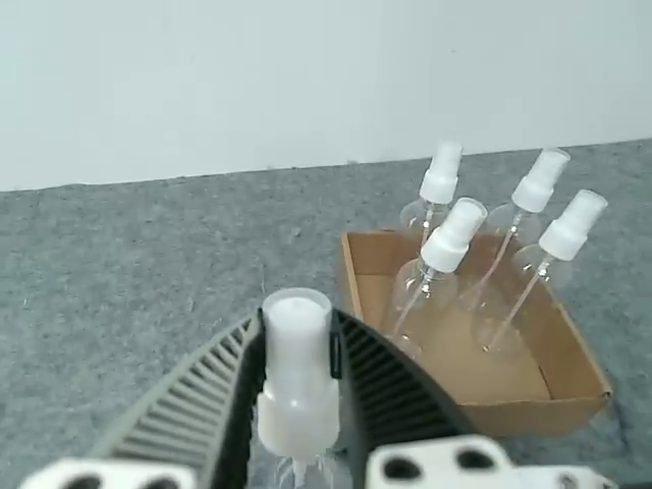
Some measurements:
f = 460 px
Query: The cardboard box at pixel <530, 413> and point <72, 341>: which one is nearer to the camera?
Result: The cardboard box at pixel <530, 413>.
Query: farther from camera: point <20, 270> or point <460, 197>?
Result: Point <460, 197>.
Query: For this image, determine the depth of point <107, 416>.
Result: Around 305mm.
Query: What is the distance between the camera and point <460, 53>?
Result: Around 508mm.
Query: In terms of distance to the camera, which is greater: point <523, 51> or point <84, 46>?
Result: Point <523, 51>.
